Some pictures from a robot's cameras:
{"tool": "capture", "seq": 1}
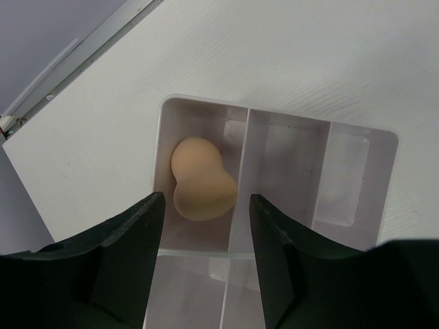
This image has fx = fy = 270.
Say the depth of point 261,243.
Approx. 117mm
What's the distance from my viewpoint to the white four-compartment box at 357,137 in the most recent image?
Approx. 245mm
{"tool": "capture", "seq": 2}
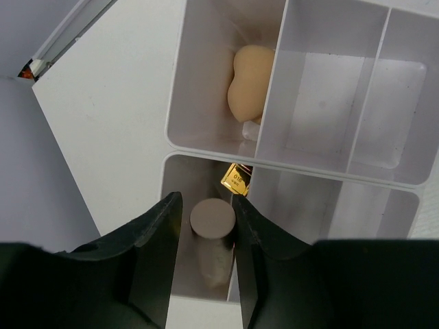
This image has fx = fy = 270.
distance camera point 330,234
Approx. 249mm
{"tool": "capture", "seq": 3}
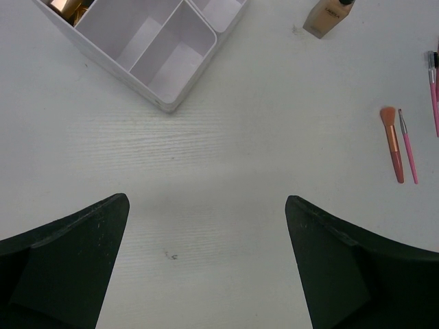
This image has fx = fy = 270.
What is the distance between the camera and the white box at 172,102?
Approx. 282mm
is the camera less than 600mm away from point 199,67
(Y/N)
Y
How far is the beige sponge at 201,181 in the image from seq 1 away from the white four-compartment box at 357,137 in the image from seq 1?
Approx. 165mm
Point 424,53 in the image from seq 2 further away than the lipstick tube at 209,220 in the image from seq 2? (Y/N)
Y
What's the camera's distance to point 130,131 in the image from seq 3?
Approx. 342mm
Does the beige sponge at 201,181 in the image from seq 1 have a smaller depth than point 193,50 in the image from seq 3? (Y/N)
Y
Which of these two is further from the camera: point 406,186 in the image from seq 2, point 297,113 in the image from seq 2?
Point 297,113 in the image from seq 2
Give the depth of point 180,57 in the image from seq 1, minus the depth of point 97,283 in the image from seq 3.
176mm
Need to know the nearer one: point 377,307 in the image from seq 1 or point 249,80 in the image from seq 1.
Point 377,307 in the image from seq 1
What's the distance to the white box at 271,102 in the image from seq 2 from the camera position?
Approx. 152mm
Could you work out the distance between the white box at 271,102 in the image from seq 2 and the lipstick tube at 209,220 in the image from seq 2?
Approx. 76mm
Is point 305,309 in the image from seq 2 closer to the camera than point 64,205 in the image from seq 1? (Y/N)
Y
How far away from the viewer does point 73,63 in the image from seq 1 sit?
Approx. 338mm
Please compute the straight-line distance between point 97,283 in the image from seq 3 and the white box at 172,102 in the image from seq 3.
Approx. 207mm
